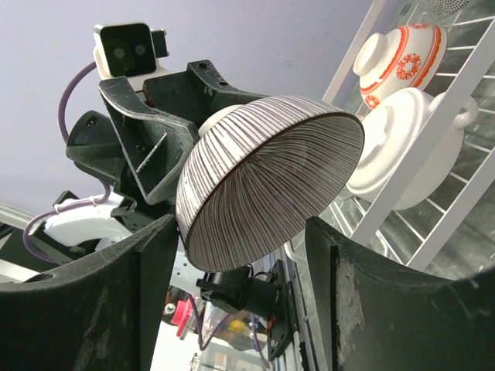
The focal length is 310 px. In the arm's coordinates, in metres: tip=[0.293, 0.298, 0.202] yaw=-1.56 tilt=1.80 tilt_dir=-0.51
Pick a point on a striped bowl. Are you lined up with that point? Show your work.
Striped bowl: pixel (267, 169)
Going straight down, the gripper lands at: (246, 217)
Error right in the image ≈ 0.014 m
Error up in the image ≈ 0.056 m
Image right, in the arm's axes = (cos(yaw), sin(yaw)) = (cos(-1.56), sin(-1.56)) = (0.011, -1.000)
Image up, in the arm's axes = (-sin(yaw), cos(yaw)) = (1.000, 0.011)
Move = error right × image right + error up × image up = 0.014 × (0.011, -1.000) + 0.056 × (1.000, 0.011) = (0.056, -0.013) m
Target = tip + move = (0.293, 0.298) + (0.056, -0.013) = (0.349, 0.285) m
Length of the move = √(0.056² + (-0.013)²) = 0.057 m
Lined up (within 0.02 m)? 0.057 ≥ 0.02, so no
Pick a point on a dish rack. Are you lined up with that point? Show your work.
Dish rack: pixel (411, 236)
Going straight down, the gripper lands at: (246, 217)
Error right in the image ≈ -0.005 m, ignoring height (the point only appears right of the landing spot because of the viewpoint)
Error up in the image ≈ 0.146 m, ignoring height (the point only appears below the landing spot because of the viewpoint)
Image right, in the arm's axes = (cos(yaw), sin(yaw)) = (cos(-1.56), sin(-1.56)) = (0.011, -1.000)
Image up, in the arm's axes = (-sin(yaw), cos(yaw)) = (1.000, 0.011)
Move = error right × image right + error up × image up = -0.005 × (0.011, -1.000) + 0.146 × (1.000, 0.011) = (0.146, 0.007) m
Target = tip + move = (0.293, 0.298) + (0.146, 0.007) = (0.439, 0.305) m
Length of the move = √(0.146² + 0.007²) = 0.146 m
Lined up (within 0.02 m)? 0.146 ≥ 0.02, so no
